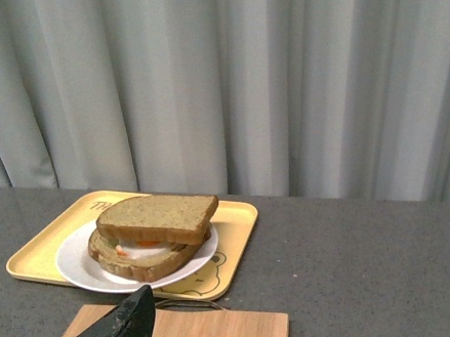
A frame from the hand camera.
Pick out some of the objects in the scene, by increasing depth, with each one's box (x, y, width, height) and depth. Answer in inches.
sandwich: [88, 195, 130, 87]; 20.3 in
white plate: [56, 221, 162, 72]; 20.5 in
yellow tray: [6, 191, 251, 109]; 25.6 in

